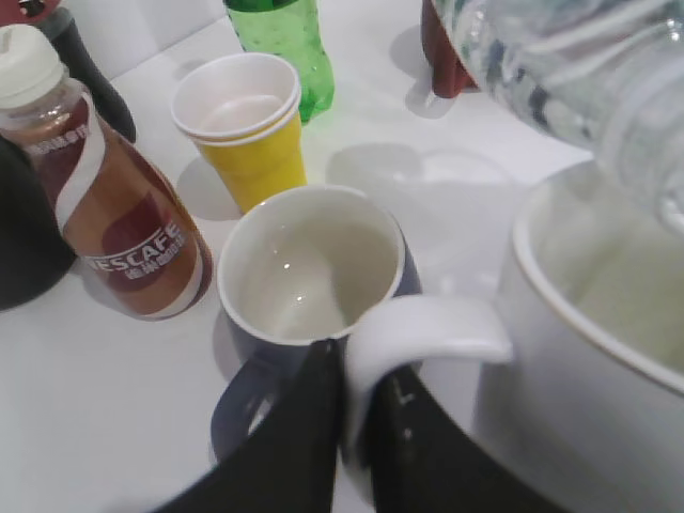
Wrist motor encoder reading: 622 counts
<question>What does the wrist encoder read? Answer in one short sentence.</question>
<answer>The wrist encoder reads 622 counts.</answer>
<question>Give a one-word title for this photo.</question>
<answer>Drinkware</answer>
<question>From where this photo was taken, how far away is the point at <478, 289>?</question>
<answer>28.1 cm</answer>
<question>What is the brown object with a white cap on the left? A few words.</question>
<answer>A bottled coffee drink</answer>
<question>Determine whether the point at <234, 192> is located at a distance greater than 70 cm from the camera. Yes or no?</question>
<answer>No</answer>
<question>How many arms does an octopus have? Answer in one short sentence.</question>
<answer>An octopus has eight arms.</answer>
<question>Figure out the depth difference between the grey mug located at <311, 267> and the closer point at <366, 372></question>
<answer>16.8 cm</answer>
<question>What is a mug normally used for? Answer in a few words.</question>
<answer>Drinking hot beverages</answer>
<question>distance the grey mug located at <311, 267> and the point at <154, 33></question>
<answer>32.4 cm</answer>
